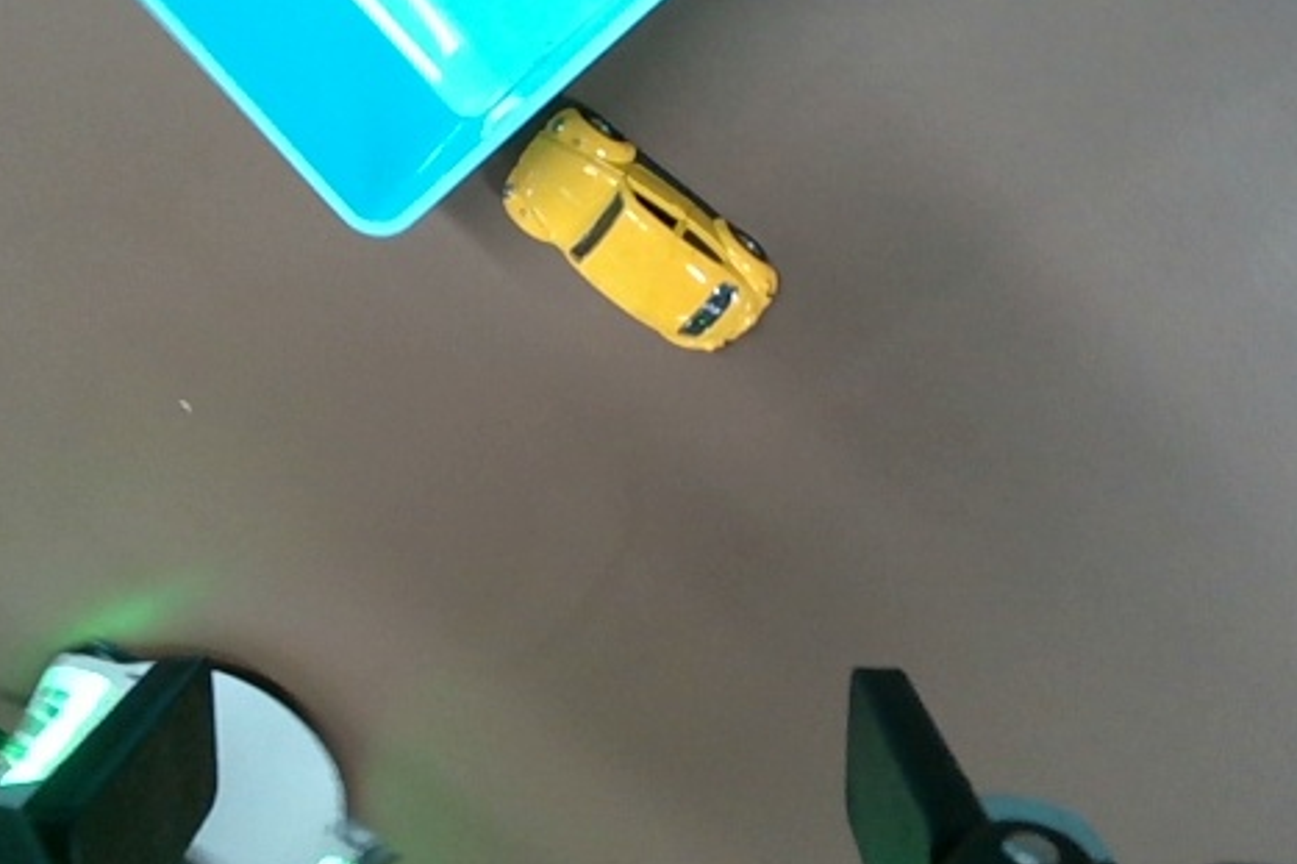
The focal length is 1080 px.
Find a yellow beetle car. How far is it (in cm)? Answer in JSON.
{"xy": [687, 273], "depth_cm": 38.0}
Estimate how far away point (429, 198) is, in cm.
32.0
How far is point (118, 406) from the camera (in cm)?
47.9
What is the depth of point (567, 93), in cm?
39.6
